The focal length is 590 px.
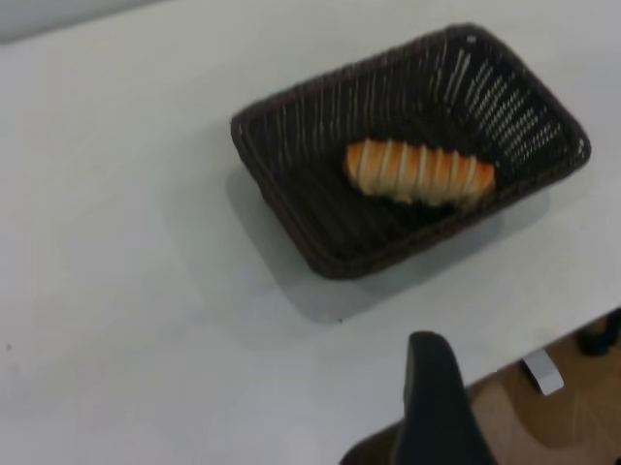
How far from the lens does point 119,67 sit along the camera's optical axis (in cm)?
67.6

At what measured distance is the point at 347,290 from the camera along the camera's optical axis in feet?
1.839

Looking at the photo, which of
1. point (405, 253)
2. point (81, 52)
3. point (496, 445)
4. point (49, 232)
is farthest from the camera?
point (496, 445)

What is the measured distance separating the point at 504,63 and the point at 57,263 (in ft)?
1.544

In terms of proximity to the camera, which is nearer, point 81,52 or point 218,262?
point 218,262

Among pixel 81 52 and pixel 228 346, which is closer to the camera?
pixel 228 346

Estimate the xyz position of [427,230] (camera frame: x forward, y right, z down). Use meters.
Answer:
(0.487, 0.090, -0.008)

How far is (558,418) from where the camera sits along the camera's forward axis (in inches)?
56.84

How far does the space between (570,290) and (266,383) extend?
0.999ft

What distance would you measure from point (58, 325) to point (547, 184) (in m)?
0.449

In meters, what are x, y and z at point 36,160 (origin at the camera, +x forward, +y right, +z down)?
(0.607, -0.284, -0.081)

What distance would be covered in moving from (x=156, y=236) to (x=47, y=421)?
0.187 m

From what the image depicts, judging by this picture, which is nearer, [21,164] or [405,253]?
[405,253]

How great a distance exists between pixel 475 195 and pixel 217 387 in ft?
0.964

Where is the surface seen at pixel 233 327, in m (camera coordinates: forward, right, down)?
(0.534, -0.075, 0.080)

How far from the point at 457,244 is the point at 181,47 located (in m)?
0.390

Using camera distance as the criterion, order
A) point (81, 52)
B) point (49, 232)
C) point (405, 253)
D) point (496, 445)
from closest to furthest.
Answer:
point (405, 253) < point (49, 232) < point (81, 52) < point (496, 445)

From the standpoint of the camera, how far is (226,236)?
0.580m

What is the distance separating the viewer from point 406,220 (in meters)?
0.585

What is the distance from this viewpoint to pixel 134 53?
2.257 ft

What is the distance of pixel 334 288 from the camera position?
0.561 m

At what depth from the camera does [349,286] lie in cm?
56.3

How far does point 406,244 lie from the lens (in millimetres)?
477
